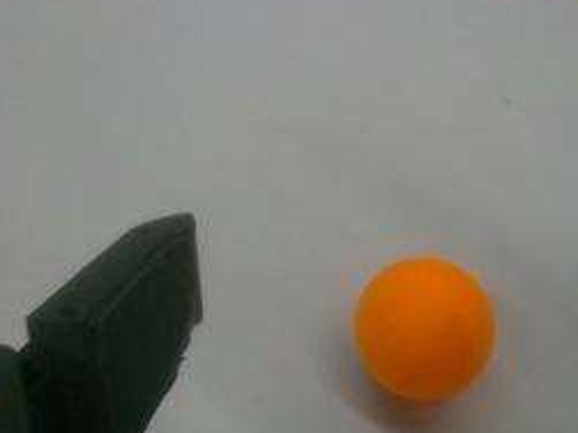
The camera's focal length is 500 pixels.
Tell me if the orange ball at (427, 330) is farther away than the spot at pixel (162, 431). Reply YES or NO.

NO

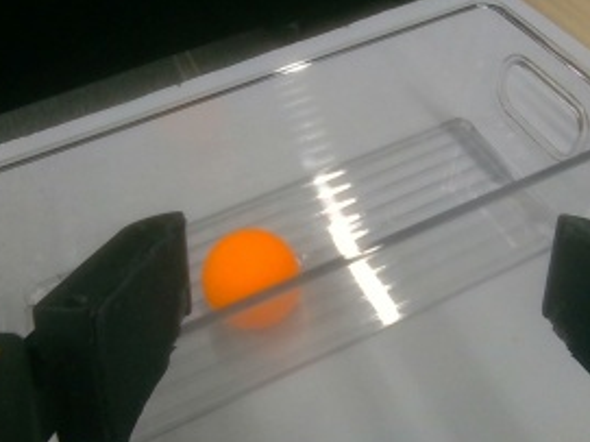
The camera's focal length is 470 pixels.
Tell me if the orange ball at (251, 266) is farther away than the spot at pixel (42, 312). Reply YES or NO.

YES

